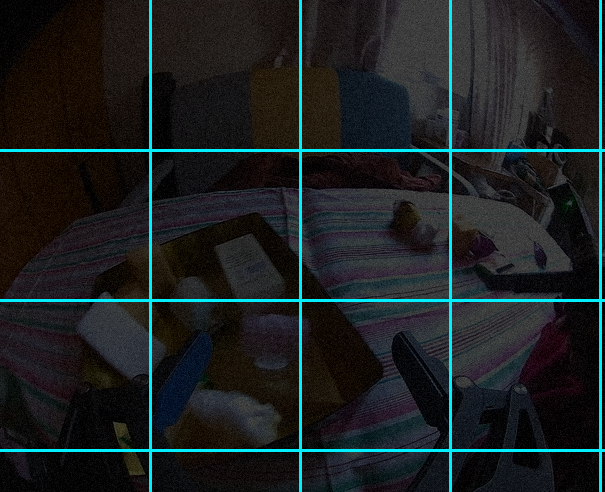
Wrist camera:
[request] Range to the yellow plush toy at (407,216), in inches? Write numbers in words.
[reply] Fifteen inches
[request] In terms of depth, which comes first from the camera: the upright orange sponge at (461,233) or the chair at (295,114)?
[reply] The upright orange sponge
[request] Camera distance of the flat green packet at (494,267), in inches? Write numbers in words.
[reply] Twelve inches
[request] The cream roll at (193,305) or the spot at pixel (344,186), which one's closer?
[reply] The cream roll at (193,305)
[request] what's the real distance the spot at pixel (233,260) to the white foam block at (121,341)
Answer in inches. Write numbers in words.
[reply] Six inches
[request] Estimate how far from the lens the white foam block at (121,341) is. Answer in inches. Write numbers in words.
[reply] Seven inches
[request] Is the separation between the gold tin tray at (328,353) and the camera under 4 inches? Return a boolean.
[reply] False
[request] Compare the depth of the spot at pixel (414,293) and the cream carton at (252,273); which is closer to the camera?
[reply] The cream carton at (252,273)
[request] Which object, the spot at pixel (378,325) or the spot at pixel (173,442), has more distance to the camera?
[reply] The spot at pixel (378,325)
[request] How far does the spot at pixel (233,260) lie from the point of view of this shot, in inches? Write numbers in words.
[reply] Ten inches
